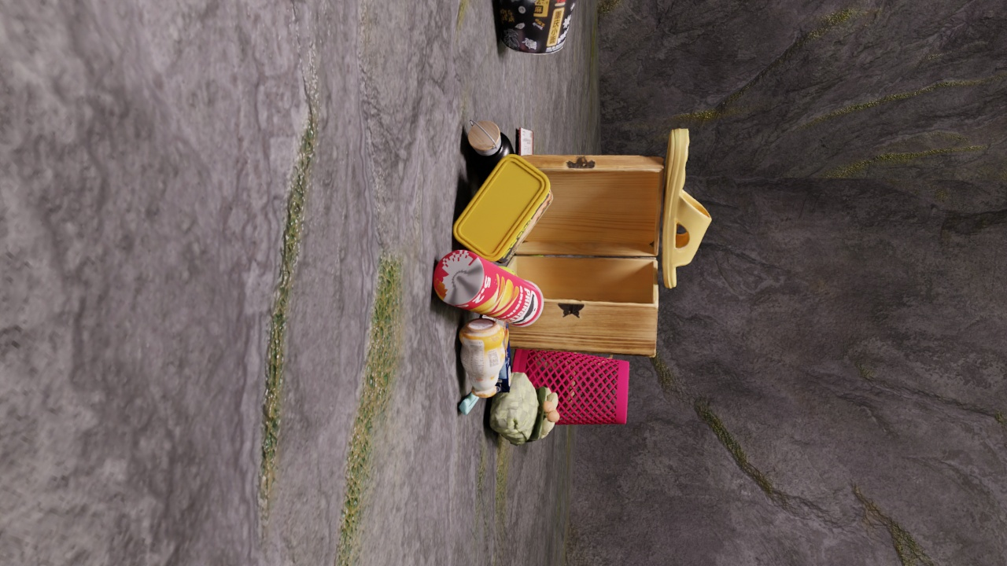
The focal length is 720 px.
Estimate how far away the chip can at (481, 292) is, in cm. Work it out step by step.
Opposite edges: (433, 270), (543, 306)
Actual size across the line of sight ≈ 15.2 cm
Size in pixels = √((543 − 433)² + (306 − 270)²) = 116 px
Depth = focal length × actual size / size in pixels = 720 × 15.2 / 116 = 94.3 cm
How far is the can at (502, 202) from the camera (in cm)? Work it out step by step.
Opposite edges: (535, 166), (472, 252)
Actual size across the line of sight ≈ 14.3 cm
Size in pixels = √((535 − 472)² + (252 − 166)²) = 107 px
Depth = focal length × actual size / size in pixels = 720 × 14.3 / 107 = 96.2 cm
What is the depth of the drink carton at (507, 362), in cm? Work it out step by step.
Opposite edges: (489, 317), (506, 391)
Actual size across the line of sight ≈ 12.2 cm
Size in pixels = √((506 − 489)² + (391 − 317)²) = 76 px
Depth = focal length × actual size / size in pixels = 720 × 12.2 / 76 = 115.6 cm
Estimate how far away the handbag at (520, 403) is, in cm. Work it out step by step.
Opposite edges: (549, 387), (508, 441)
Actual size across the line of sight ≈ 11.8 cm
Size in pixels = √((549 − 508)² + (441 − 387)²) = 68 px
Depth = focal length × actual size / size in pixels = 720 × 11.8 / 68 = 124.9 cm
